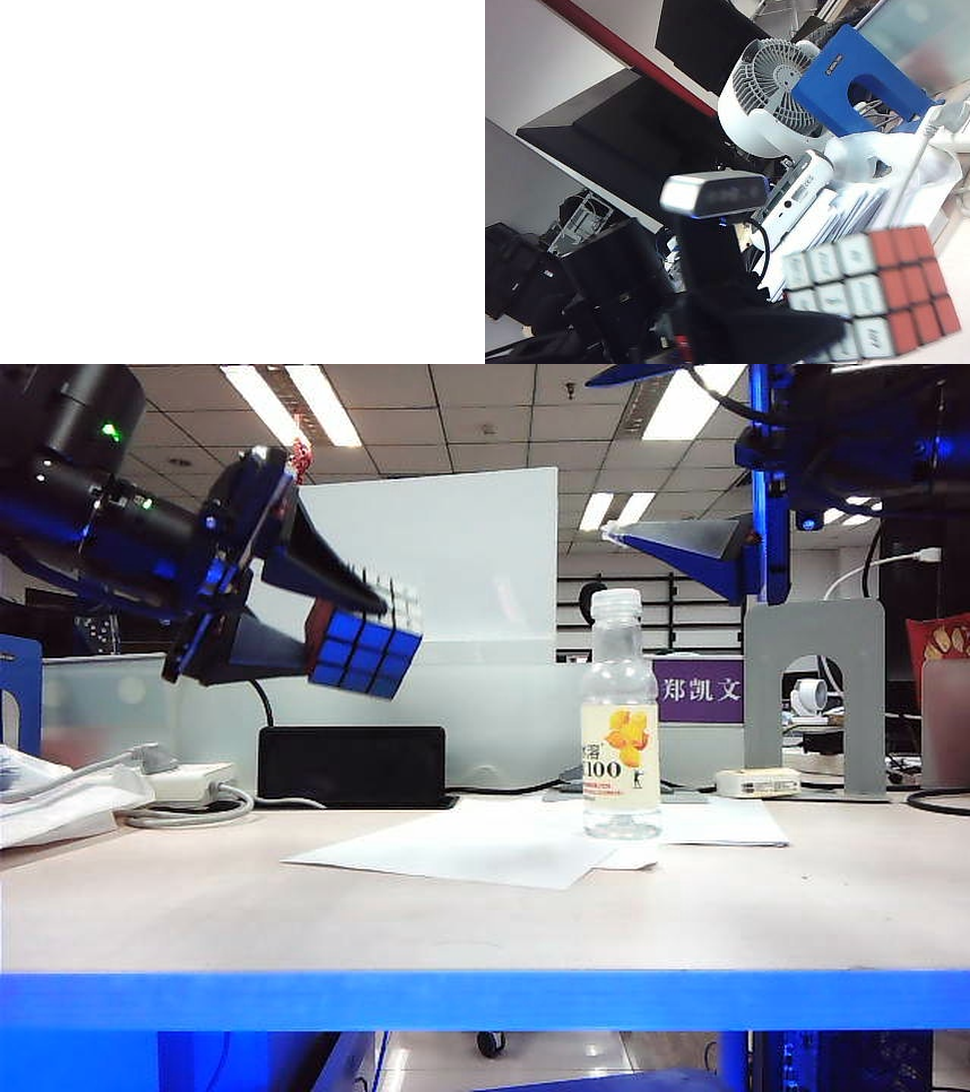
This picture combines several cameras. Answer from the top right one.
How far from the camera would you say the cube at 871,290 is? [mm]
Roughly 228 mm.

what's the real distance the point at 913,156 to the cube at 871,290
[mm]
Straight line: 475 mm.

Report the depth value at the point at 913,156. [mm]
It's 662 mm away.

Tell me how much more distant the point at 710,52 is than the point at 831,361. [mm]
The point at 710,52 is 1362 mm farther back.

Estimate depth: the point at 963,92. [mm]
Its depth is about 735 mm.

